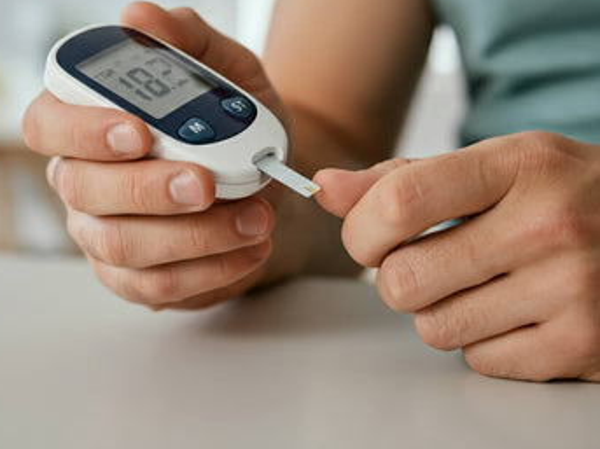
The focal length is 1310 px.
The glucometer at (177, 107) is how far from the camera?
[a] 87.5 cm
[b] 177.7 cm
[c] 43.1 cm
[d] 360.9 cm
c
